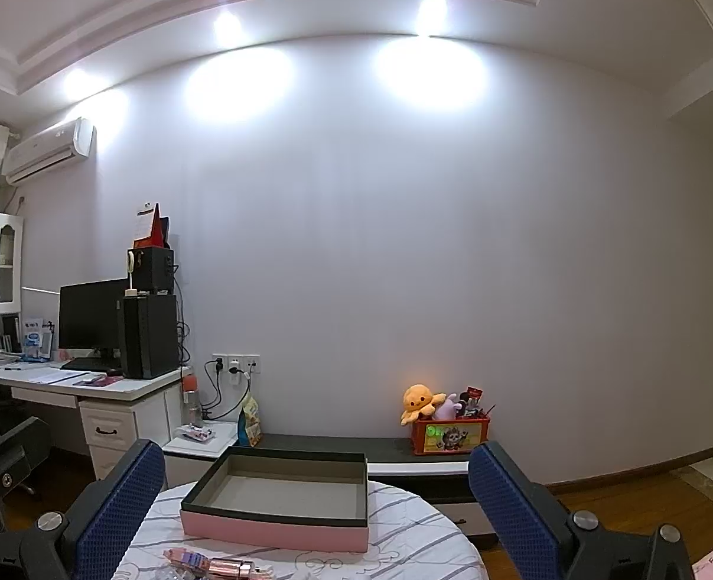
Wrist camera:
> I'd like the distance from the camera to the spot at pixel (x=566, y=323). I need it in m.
roughly 1.63 m
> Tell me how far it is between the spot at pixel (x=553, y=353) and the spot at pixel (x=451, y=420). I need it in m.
roughly 0.68 m
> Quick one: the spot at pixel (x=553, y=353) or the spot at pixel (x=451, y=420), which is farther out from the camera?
the spot at pixel (x=553, y=353)
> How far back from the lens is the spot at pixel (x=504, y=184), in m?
roughly 1.67 m
